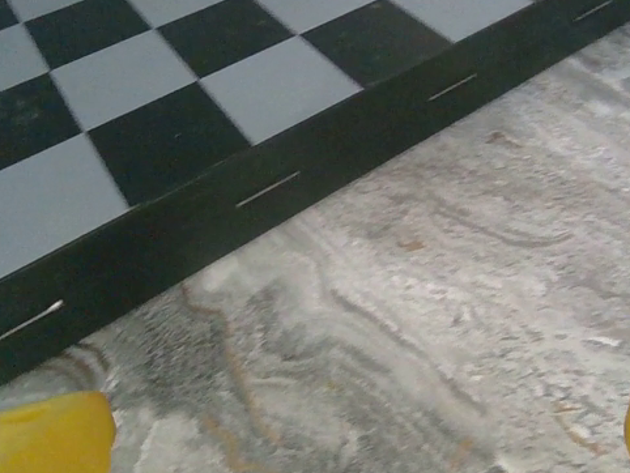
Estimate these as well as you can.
- the spot at (622, 59) or the spot at (459, 332) in front: spot at (459, 332)
- nearest pick (the spot at (18, 344), the spot at (515, 199)): spot at (18, 344)
- the spot at (442, 282) distance from the spot at (352, 359) (mm): 39
